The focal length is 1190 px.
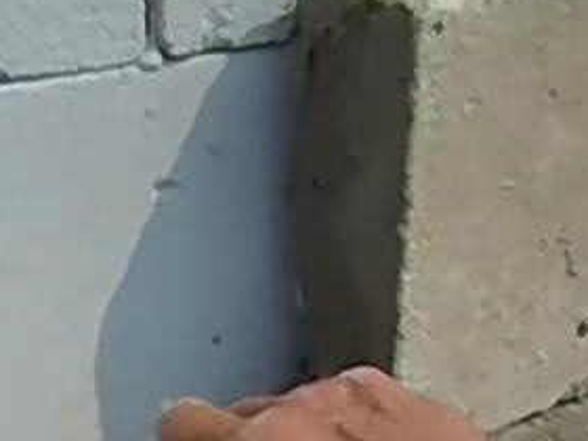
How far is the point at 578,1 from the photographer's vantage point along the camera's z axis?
45.1 cm

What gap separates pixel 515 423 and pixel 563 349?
4.0cm

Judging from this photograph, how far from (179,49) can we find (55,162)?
2.48 inches

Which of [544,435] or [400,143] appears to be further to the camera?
[544,435]

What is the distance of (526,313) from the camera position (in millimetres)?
503

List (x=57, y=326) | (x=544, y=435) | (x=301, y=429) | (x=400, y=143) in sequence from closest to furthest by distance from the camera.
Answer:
(x=301, y=429), (x=400, y=143), (x=57, y=326), (x=544, y=435)

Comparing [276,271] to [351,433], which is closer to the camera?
[351,433]

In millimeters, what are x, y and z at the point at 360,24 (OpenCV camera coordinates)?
(24, -71, 433)

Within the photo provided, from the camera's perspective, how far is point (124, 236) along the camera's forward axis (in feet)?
1.593

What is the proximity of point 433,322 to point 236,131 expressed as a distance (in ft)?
0.369

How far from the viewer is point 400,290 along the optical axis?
455 millimetres

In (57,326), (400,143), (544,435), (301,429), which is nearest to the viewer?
(301,429)

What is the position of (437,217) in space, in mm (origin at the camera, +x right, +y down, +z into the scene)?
(54, -1, 448)

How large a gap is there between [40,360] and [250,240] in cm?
9.9

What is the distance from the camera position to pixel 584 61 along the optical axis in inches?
18.34

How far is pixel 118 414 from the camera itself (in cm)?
51.1

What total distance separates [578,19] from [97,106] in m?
0.185

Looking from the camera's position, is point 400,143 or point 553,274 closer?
point 400,143

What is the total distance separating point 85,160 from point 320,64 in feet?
0.312

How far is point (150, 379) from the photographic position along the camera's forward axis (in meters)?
0.513

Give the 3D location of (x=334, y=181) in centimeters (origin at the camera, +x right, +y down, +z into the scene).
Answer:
(1.6, -1.5, 47.5)

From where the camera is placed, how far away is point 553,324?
51.9cm

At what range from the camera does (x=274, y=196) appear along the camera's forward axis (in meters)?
0.511
